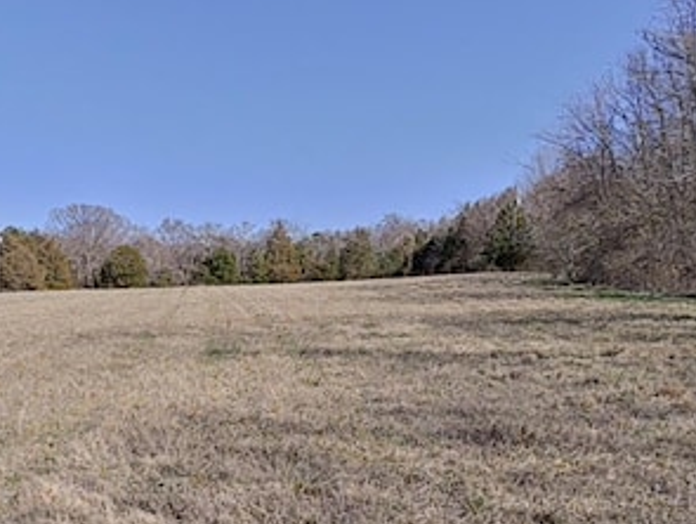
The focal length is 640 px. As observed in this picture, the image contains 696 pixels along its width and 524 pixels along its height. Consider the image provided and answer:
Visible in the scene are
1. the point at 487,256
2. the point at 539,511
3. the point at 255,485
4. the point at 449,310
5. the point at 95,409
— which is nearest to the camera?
the point at 539,511

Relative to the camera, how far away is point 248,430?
5.27 meters

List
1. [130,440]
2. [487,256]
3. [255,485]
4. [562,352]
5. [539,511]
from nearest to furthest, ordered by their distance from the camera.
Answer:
[539,511] → [255,485] → [130,440] → [562,352] → [487,256]

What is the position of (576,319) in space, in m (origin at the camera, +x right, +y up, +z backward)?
(4.95, -1.30, -13.68)

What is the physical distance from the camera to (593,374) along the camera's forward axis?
7.28 m

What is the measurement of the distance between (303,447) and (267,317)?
543 inches

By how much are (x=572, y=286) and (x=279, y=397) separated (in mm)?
23039

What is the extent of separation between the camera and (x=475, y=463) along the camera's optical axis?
4.21m

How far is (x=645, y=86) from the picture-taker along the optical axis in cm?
2508

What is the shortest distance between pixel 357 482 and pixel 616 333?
336 inches

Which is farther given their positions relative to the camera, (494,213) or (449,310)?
(494,213)

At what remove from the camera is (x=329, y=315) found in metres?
18.2

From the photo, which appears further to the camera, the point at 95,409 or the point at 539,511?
the point at 95,409

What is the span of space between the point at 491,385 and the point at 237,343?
630 cm

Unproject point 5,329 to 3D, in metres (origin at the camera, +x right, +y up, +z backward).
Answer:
(-8.85, -1.84, -16.90)

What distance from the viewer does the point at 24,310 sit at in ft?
88.1

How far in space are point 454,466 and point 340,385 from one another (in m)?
3.05

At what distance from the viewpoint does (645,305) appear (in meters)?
16.8

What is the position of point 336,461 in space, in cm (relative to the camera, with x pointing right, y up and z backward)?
(-8, -139, -434)

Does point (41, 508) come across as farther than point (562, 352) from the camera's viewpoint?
No

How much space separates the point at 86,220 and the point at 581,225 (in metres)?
64.8

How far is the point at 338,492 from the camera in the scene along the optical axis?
3.73 m

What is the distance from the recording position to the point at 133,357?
34.0 ft
